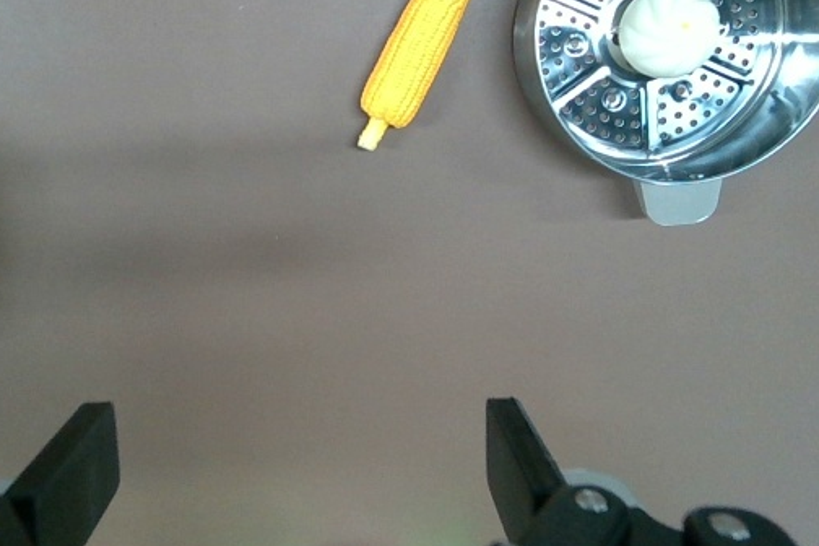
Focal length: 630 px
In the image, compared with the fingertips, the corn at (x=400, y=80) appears higher.
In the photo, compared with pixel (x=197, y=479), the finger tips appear higher.
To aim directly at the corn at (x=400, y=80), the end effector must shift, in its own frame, up.
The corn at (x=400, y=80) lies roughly 0.400 m from the fingertips.
